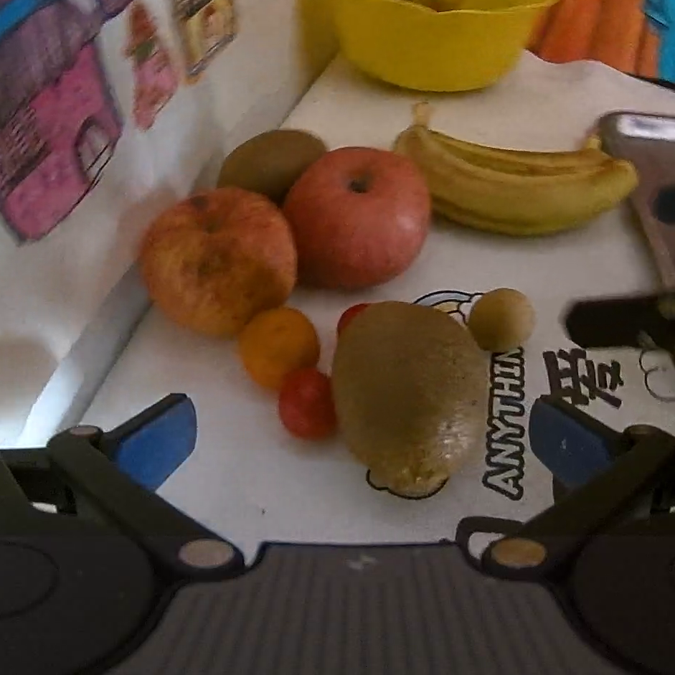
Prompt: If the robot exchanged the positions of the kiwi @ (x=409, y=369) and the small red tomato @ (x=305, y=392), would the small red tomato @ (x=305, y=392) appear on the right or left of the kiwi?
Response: right

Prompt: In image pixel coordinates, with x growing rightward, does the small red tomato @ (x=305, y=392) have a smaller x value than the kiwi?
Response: yes

